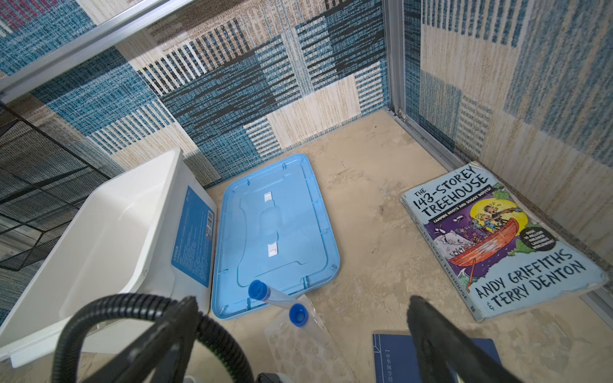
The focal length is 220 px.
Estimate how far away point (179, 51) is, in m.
0.467
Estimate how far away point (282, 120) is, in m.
0.607
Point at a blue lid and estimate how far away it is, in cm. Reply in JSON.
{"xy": [277, 248], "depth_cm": 42.4}
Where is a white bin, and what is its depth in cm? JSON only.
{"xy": [122, 249], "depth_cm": 48.5}
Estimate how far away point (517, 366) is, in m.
0.232
